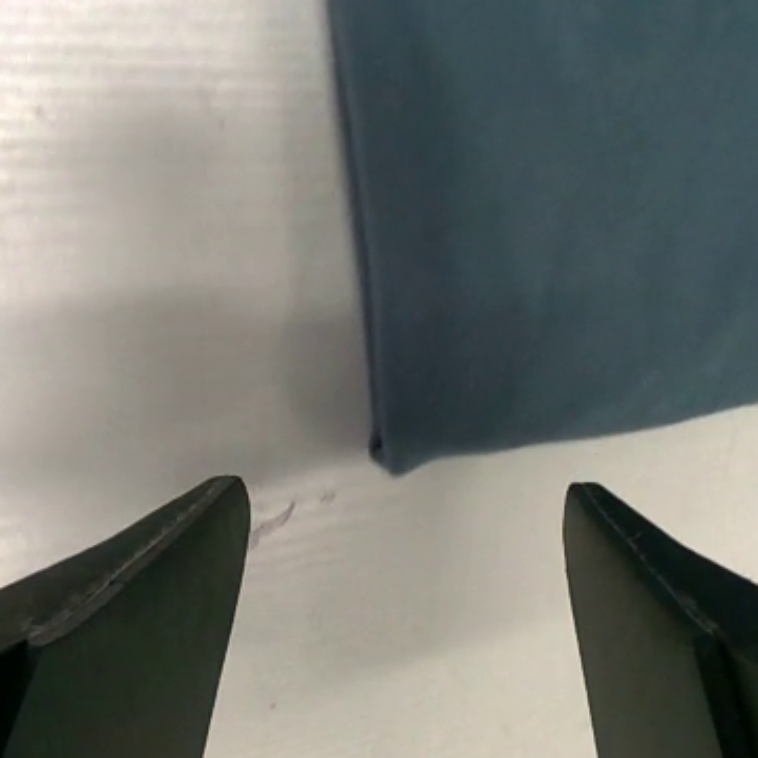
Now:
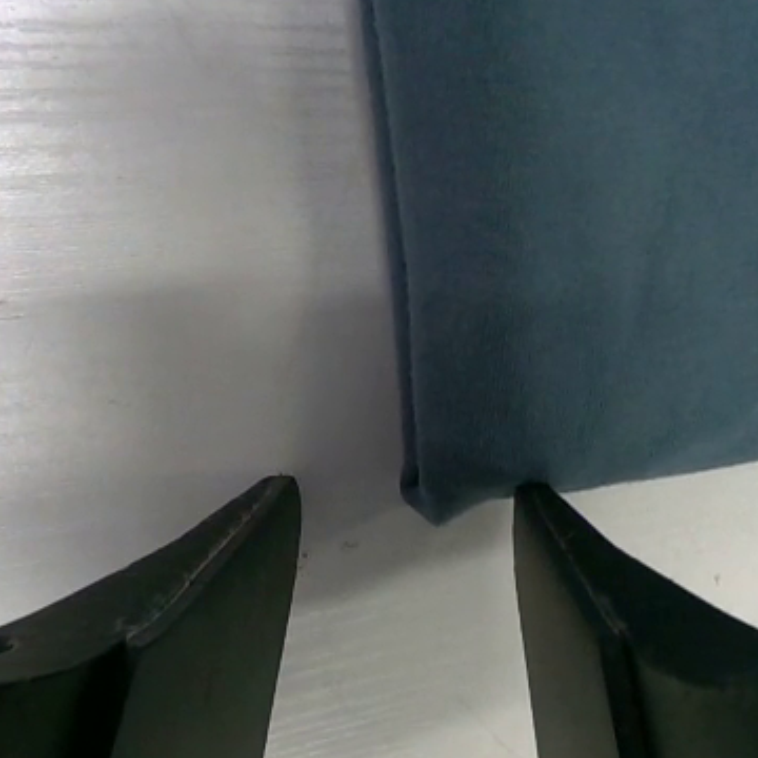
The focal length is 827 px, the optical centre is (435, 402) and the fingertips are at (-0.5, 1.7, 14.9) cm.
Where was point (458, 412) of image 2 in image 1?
[411, 386]
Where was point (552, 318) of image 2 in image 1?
[480, 312]
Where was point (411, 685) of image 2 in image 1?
[382, 619]
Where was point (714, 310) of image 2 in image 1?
[607, 306]
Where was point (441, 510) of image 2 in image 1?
[400, 467]
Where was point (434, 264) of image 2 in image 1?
[392, 270]
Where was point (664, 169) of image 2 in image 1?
[567, 199]
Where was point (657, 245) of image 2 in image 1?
[560, 256]
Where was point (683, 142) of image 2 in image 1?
[578, 179]
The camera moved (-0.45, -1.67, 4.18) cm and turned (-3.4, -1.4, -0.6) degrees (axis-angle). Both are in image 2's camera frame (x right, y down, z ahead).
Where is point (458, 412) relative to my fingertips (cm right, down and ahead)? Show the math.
Match in image 1: (411, 386)
Lens distortion: small
Without the rotation = (411, 386) rotated by (3.4, 1.4, 0.6) degrees = (432, 337)
Disparity in y = 337 - 412 = -75 px
Pixels from centre = 337 - 402 = -65 px
Depth = (focal length * move down - pixels from centre * move ahead) / disparity = (827 * (-1.67) - (-65) * 4.18) / (-75) = (-1381.09 - (-271.7)) / (-75) = -1109.39 / (-75) = 14.8 cm
Right of the camera = (x - centre x) * depth / focal length = (458 - 435) * 14.8 / 827 = 0.4 cm
Down from the camera = (y - centre y) * depth / focal length = (412 - 402) * 14.8 / 827 = 0.2 cm
From the fingertips = (right, down, depth) - fingertips = (0.4, 0.2, 14.8) - (-0.5, 1.7, 14.9) = (0.9, -1.5, -0.1) cm
Between the fingers? maybe
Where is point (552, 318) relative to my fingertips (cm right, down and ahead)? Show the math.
Match in image 1: (480, 312)
Lens distortion: small
Without the rotation = (480, 312) rotated by (3.4, 1.4, 0.6) degrees = (502, 262)
Disparity in y = 262 - 318 = -56 px
Pixels from centre = 262 - 402 = -140 px
Depth = (focal length * move down - pixels from centre * move ahead) / disparity = (827 * (-1.67) - (-140) * 4.18) / (-56) = (-1381.09 - (-585.2)) / (-56) = -795.89 / (-56) = 14.2 cm
Right of the camera = (x - centre x) * depth / focal length = (552 - 435) * 14.2 / 827 = 2.0 cm
Down from the camera = (y - centre y) * depth / focal length = (318 - 402) * 14.2 / 827 = -1.4 cm
From the fingertips = (right, down, depth) - fingertips = (2.0, -1.4, 14.2) - (-0.5, 1.7, 14.9) = (2.5, -3.1, -0.7) cm
Between the fingers? no
